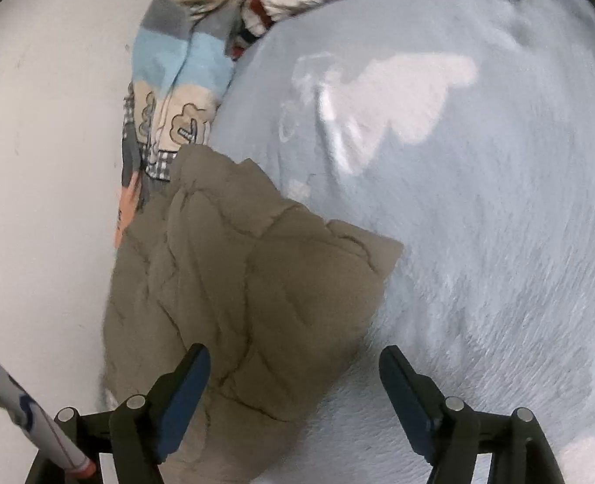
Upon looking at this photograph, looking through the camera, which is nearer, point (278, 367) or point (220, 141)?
point (278, 367)

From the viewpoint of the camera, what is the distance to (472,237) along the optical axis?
112 mm

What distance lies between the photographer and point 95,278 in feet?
2.945

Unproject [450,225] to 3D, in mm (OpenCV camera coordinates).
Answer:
(79, -10, 123)

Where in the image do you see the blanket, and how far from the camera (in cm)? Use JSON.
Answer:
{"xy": [177, 79], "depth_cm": 41.9}

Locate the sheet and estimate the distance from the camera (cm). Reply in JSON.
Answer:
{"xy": [496, 258], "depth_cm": 10.0}

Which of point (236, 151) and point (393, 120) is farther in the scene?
point (236, 151)

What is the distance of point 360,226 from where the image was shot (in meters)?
0.170

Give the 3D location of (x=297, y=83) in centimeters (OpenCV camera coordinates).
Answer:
(0.0, -18.7, 27.5)

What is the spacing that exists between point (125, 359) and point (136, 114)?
0.552 m

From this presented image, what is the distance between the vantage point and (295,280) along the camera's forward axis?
0.397 feet

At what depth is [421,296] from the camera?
0.130 meters

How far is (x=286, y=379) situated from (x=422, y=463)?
0.094 metres

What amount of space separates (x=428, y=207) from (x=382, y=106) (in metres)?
0.091

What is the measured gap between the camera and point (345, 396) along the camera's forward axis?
0.153 meters

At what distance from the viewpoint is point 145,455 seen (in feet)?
0.137

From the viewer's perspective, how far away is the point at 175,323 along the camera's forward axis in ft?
0.566

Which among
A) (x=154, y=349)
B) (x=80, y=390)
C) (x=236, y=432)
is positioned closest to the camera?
(x=236, y=432)

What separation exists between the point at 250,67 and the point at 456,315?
20.63 inches
